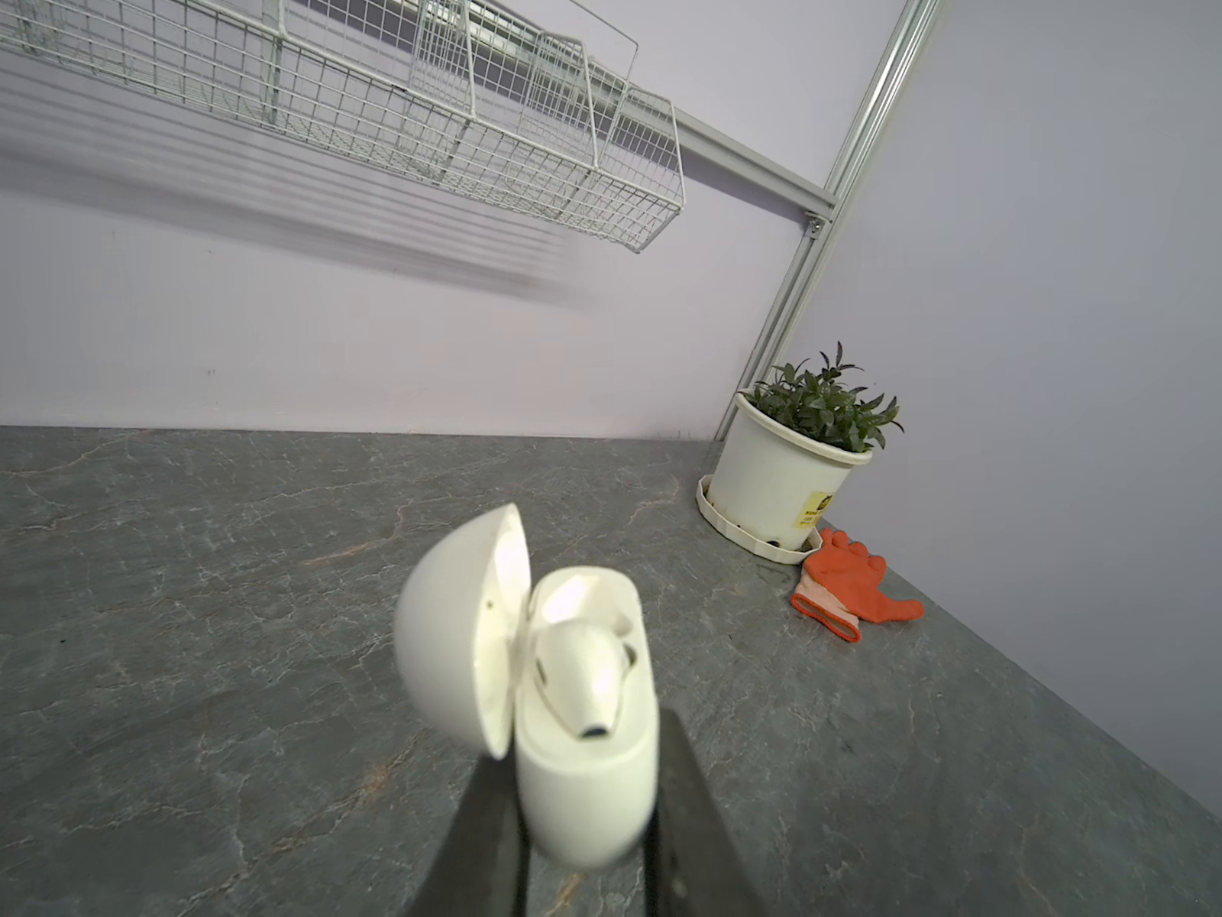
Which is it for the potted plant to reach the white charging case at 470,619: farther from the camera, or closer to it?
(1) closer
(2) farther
1

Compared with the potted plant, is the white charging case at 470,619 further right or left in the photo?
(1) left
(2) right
1

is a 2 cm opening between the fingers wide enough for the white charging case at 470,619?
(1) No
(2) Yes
1

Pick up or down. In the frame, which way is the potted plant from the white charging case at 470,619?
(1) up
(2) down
1

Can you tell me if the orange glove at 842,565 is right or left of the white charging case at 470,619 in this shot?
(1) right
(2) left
1

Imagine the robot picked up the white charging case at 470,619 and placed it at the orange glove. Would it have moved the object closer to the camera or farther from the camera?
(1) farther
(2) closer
1

